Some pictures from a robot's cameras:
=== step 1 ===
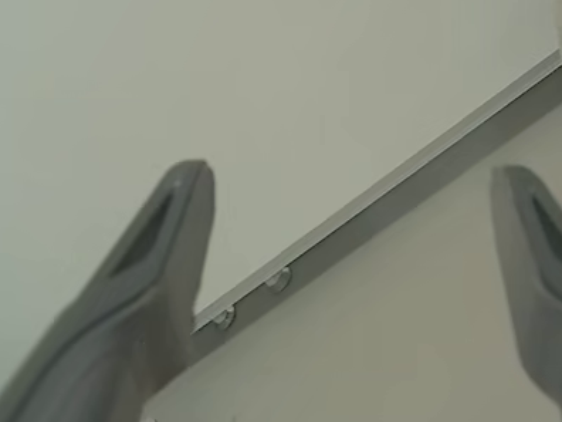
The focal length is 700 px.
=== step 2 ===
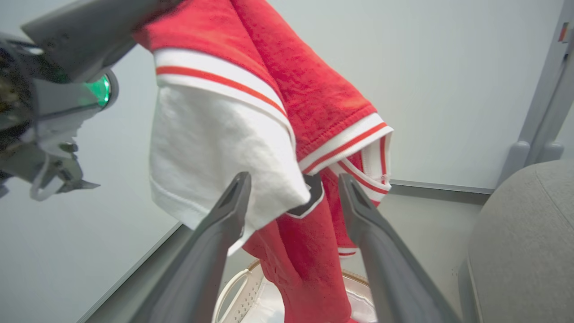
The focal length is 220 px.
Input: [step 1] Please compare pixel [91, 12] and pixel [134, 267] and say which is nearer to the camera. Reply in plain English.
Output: I'd say pixel [134, 267].
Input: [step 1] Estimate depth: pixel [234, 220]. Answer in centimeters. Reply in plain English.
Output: Roughly 81.3 centimetres from the viewpoint.
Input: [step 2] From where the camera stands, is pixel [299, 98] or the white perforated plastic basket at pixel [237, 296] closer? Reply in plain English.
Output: Pretty sure it's pixel [299, 98].
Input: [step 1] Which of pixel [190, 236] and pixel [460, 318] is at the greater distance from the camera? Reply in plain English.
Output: It's pixel [460, 318].
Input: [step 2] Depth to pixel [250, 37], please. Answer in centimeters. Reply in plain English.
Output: Roughly 11.8 centimetres from the viewpoint.
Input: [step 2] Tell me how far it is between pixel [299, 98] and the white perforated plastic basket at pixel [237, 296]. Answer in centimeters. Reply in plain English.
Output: Somewhere around 45.0 centimetres.
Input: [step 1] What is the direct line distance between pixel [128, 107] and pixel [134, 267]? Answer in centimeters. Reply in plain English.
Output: About 64.4 centimetres.
